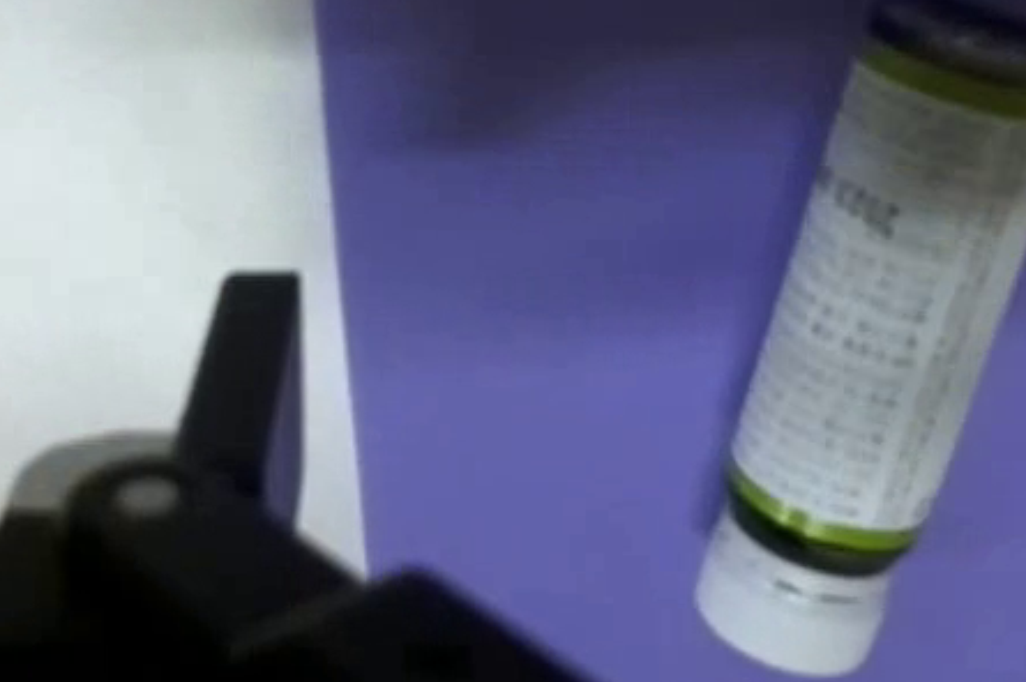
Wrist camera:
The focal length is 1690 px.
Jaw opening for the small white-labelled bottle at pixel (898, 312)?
2.4 cm
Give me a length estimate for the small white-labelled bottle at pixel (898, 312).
8.4 cm
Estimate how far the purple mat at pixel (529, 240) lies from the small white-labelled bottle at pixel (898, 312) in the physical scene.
4.4 cm
